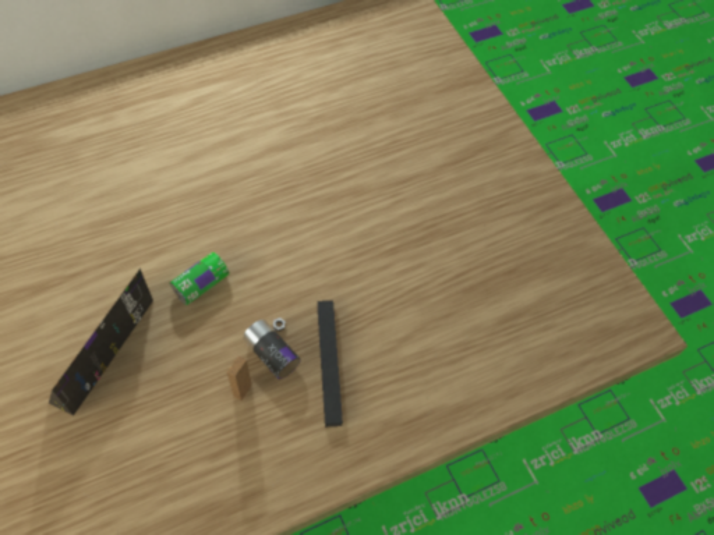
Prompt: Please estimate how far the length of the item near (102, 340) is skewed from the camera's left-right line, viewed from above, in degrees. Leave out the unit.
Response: 65

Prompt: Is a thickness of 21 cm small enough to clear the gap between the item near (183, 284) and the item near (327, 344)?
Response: Nope.

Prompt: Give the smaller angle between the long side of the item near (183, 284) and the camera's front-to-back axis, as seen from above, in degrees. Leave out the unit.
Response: 42

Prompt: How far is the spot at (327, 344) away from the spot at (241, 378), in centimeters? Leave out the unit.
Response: 11

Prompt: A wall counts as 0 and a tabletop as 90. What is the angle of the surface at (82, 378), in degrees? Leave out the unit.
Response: 0

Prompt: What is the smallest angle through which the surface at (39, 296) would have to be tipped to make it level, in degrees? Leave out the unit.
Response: 0

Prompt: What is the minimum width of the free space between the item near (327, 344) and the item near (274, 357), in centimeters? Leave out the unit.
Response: 2

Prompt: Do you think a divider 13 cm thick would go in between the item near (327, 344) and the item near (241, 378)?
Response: Nope.

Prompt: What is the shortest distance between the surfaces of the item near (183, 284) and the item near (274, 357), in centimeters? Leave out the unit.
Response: 8

